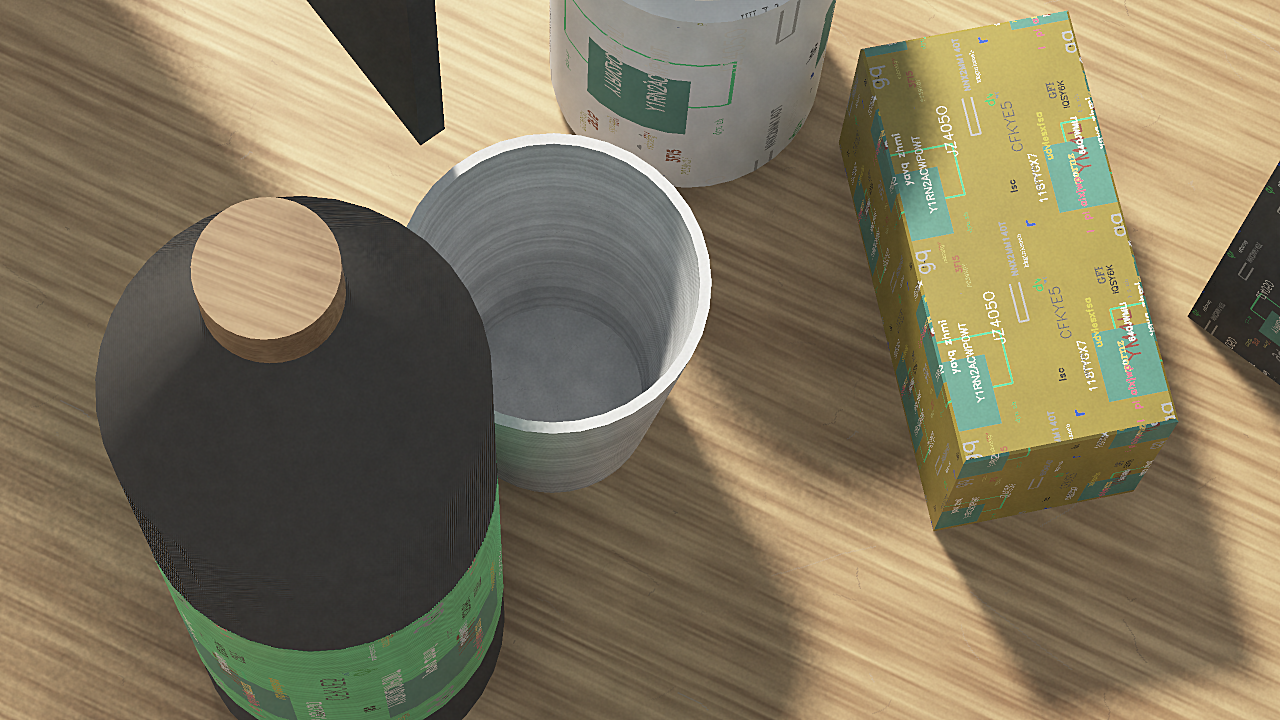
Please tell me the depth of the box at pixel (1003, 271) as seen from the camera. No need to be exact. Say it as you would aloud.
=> Nine hundred twenty millimetres
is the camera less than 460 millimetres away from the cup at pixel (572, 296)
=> No
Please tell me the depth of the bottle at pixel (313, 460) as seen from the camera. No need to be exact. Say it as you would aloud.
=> Seven hundred four millimetres
